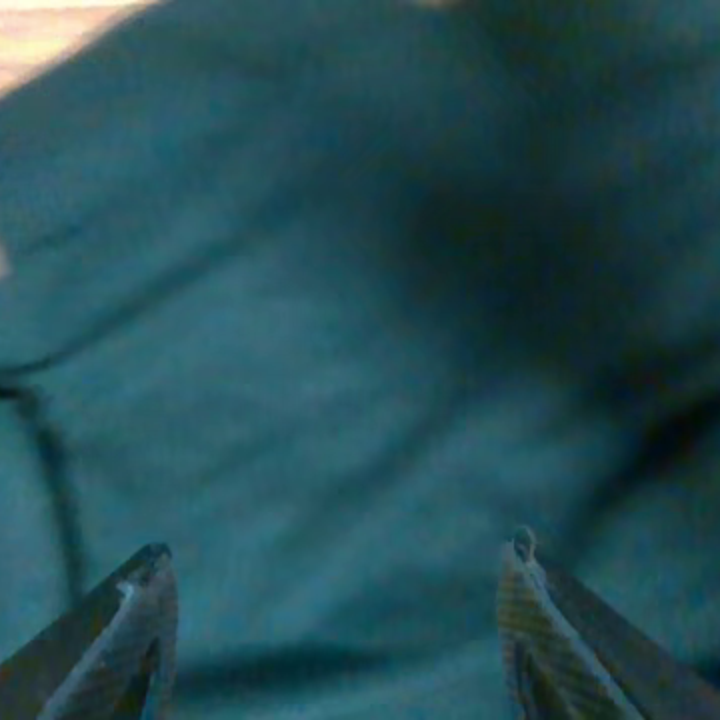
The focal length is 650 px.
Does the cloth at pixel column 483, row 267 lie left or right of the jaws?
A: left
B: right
B
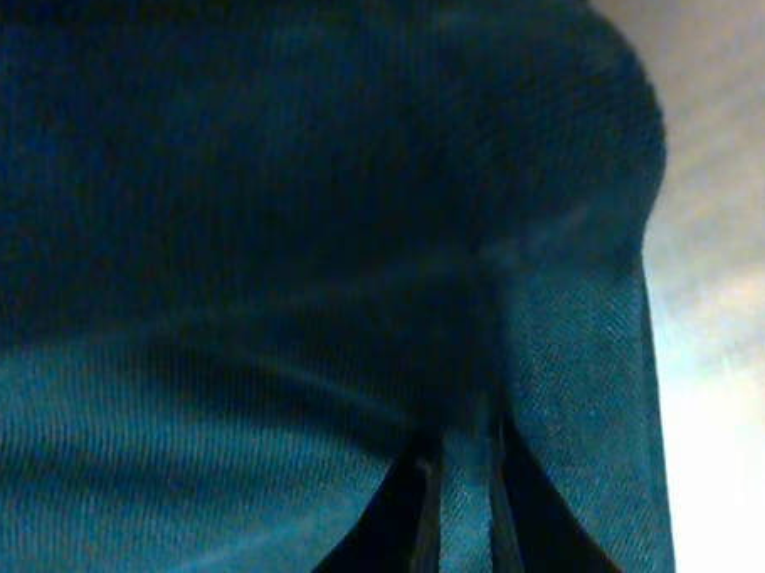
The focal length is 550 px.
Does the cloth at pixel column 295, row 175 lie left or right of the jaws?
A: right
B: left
B
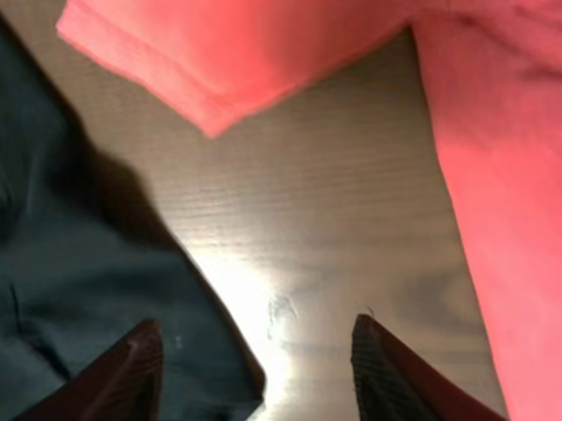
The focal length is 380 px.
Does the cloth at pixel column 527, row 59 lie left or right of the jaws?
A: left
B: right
B
